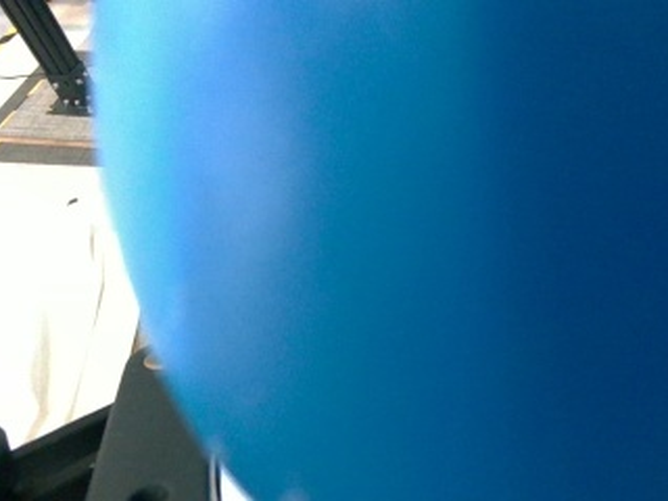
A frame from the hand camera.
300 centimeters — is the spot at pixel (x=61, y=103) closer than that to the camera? yes
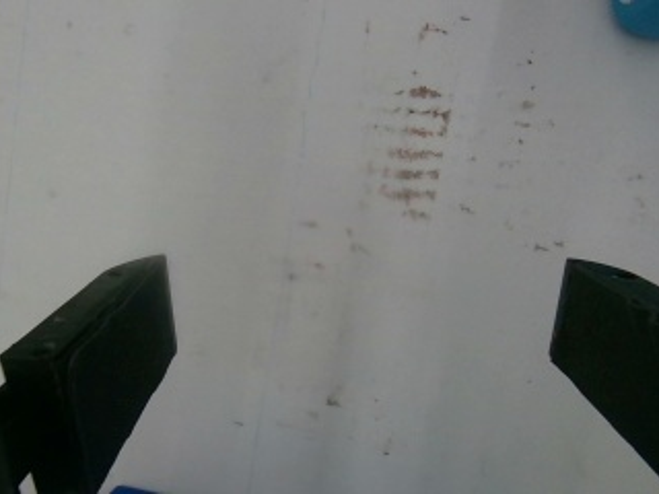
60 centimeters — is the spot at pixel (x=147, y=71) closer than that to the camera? yes
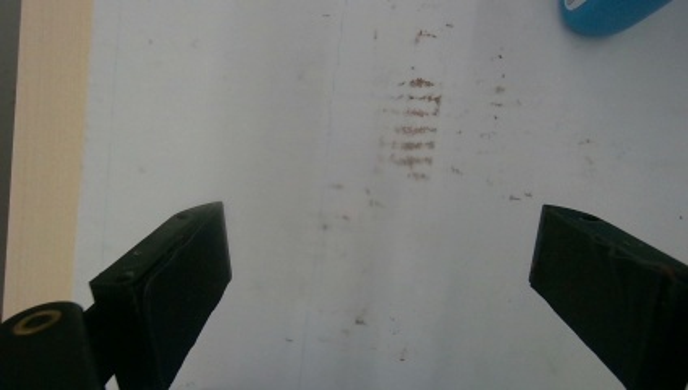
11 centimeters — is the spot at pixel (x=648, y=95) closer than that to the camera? no
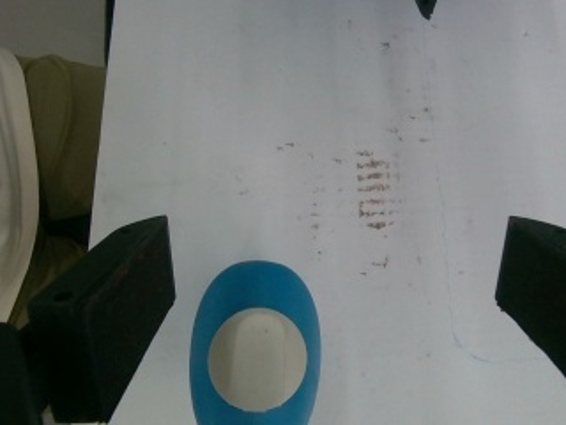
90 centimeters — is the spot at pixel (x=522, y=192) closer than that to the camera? yes
